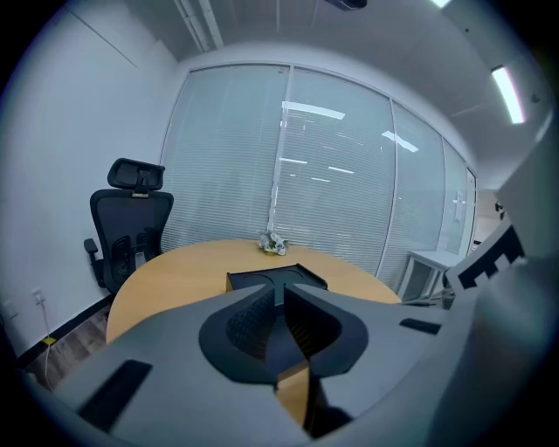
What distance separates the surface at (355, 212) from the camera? 96 cm.
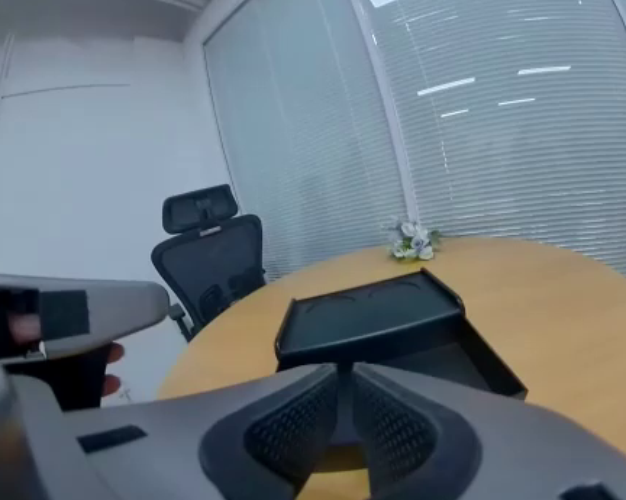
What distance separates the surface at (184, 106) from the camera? 126 cm.
